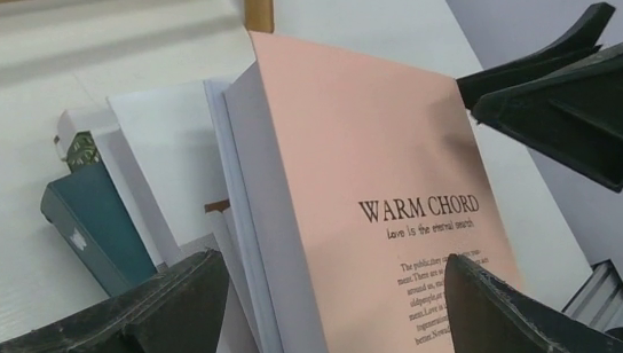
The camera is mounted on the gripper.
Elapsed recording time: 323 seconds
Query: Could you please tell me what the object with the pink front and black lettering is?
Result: A book
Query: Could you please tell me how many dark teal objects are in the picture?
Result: Just one
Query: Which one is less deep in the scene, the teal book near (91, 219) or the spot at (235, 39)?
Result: Looking at the teal book near (91, 219) and the spot at (235, 39), what sits nearer the lens is the teal book near (91, 219).
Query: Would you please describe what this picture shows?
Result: Black gripper fingers surround a pink-covered book titled "Warm Chord", which stands beside some white books and a dark teal one.
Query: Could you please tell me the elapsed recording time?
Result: 323 seconds
